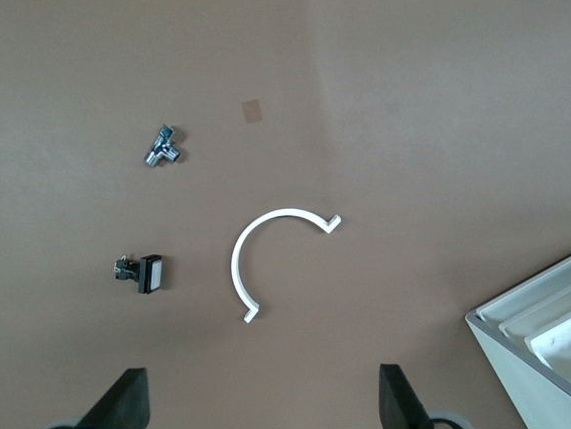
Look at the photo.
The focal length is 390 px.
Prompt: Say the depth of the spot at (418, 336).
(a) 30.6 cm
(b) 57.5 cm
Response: b

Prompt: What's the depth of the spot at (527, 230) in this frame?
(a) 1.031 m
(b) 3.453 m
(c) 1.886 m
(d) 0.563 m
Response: d

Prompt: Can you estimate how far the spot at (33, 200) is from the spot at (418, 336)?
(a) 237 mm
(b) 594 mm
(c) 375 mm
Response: b

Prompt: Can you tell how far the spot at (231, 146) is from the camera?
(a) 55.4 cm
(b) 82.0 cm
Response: a

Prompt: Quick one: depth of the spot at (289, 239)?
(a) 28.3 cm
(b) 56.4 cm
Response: b

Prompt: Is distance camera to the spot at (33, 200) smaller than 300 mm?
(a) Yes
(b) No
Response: b

